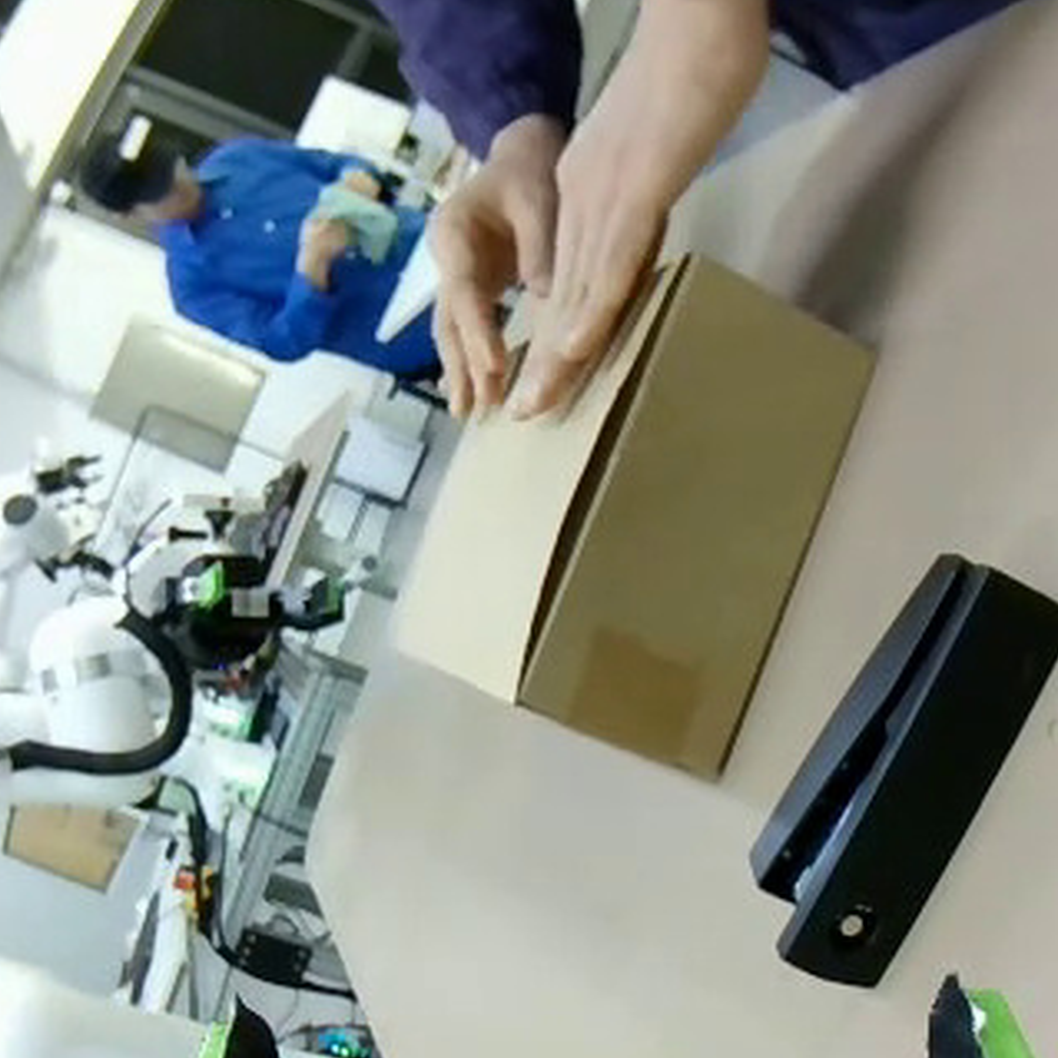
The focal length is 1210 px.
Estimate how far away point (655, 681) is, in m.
0.455
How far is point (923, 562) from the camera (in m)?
0.388
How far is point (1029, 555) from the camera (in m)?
0.336
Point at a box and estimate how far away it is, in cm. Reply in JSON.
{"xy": [608, 558], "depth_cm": 44.3}
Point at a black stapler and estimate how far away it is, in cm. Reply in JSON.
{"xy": [883, 800], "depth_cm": 31.9}
